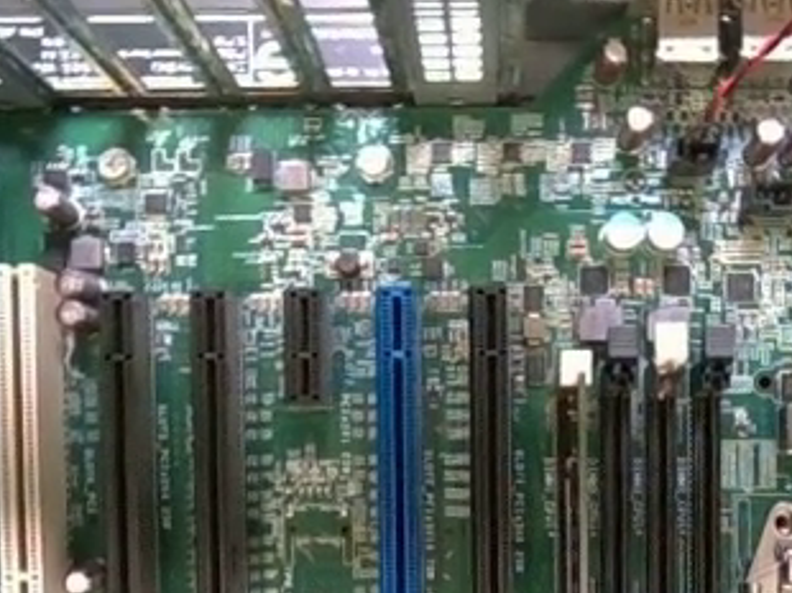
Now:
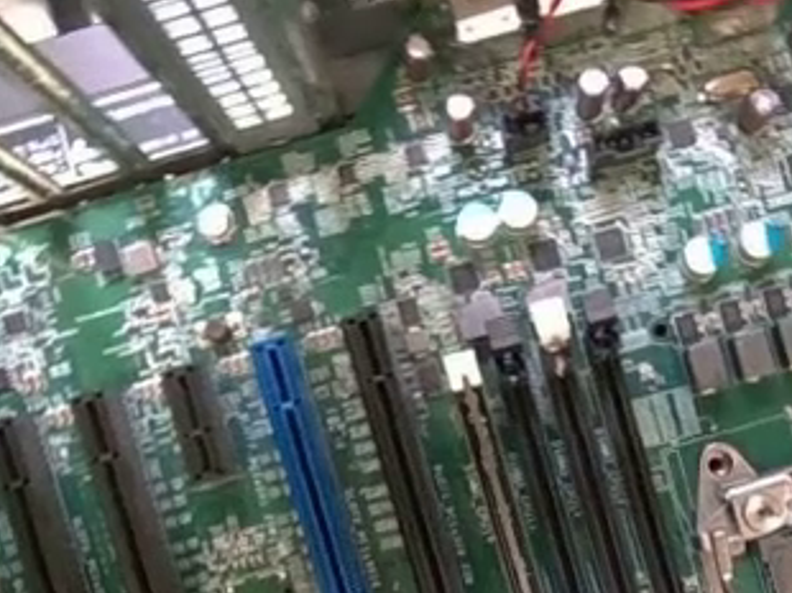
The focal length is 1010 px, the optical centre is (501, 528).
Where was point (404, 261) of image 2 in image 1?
[542, 249]
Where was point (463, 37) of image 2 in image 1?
[662, 54]
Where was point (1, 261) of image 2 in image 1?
[159, 142]
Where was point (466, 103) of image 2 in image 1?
[645, 117]
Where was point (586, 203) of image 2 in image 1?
[728, 242]
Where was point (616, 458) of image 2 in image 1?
[691, 490]
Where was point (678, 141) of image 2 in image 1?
out of view
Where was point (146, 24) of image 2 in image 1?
out of view
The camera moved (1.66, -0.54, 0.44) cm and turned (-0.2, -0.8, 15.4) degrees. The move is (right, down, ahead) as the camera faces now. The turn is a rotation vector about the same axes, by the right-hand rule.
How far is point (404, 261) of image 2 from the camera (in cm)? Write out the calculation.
Same point in image 1: (542, 249)
Lens distortion: small
Without the rotation = (542, 249) rotated by (0.2, 0.8, -15.4) degrees = (480, 242)
Disparity in x = 480 - 404 = 76 px
Pixels from centre = 480 - 501 = -21 px
Depth = (focal length * move right - pixels from centre * move ahead) / disparity = (1010 * 1.66 - (-21) * 0.44) / 76 = (1676.6 - (-9.24)) / 76 = 1685.84 / 76 = 22.2 cm
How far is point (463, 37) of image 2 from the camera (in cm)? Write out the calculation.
Same point in image 1: (662, 54)
Lens distortion: small
Without the rotation = (662, 54) rotated by (0.2, 0.8, -15.4) degrees = (544, 21)
Disparity in x = 544 - 463 = 81 px
Pixels from centre = 544 - 501 = 43 px
Depth = (focal length * move right - pixels from centre * move ahead) / disparity = (1010 * 1.66 - 43 * 0.44) / 81 = (1676.6 - 18.92) / 81 = 1657.68 / 81 = 20.5 cm
